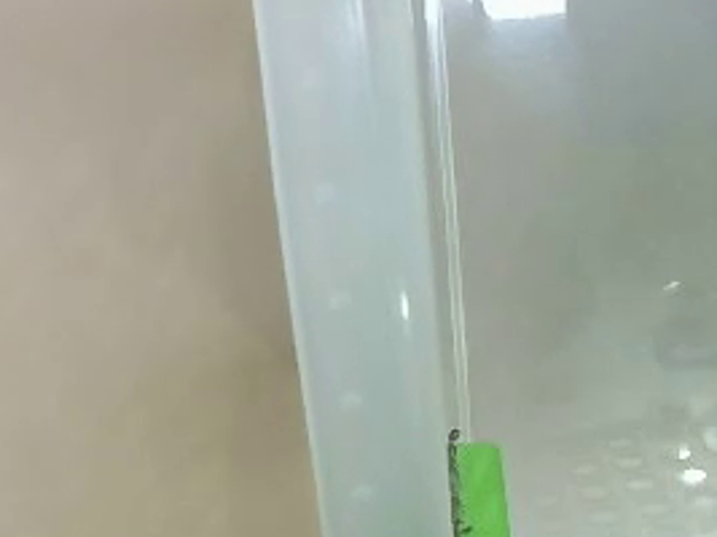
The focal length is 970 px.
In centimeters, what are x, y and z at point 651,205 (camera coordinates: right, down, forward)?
(5.5, -1.2, 17.9)

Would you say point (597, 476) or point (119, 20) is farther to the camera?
point (597, 476)

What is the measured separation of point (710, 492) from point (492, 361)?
60 mm

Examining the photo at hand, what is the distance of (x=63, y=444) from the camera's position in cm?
20.9

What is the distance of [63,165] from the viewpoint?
18.6 centimetres

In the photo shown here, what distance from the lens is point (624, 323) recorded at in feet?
0.622

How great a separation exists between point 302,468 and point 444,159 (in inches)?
2.95

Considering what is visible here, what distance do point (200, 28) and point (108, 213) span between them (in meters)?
0.042

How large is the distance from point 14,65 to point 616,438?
0.145 m

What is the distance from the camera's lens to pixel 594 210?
7.07 inches

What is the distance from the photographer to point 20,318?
19.9cm

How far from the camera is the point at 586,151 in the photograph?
0.175 m

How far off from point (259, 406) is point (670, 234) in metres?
0.090

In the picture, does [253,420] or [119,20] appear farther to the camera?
[253,420]

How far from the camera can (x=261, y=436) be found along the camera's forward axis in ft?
0.671

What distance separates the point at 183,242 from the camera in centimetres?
19.0

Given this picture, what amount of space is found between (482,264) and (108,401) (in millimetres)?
85

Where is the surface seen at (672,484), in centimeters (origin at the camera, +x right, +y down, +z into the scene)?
(6.8, 4.8, 20.3)

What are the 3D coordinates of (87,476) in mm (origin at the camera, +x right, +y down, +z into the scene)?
(-61, 47, 211)

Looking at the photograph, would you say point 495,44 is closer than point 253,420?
Yes

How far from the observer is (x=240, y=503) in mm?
211
